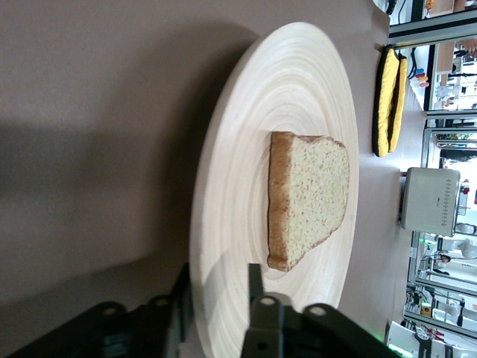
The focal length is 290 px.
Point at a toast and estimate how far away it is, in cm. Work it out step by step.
Pixel: (309, 197)
Edge pixels: (305, 254), (310, 136)
Size in the image = √((310 - 305)² + (254 - 136)²) = 118 px
Physical size ≈ 10.8 cm
Distance = focal length × physical size / size in the image = 290 × 10.8 / 118 = 26.5 cm
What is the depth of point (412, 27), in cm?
60.6
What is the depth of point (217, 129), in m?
0.137
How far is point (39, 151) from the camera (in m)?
0.117
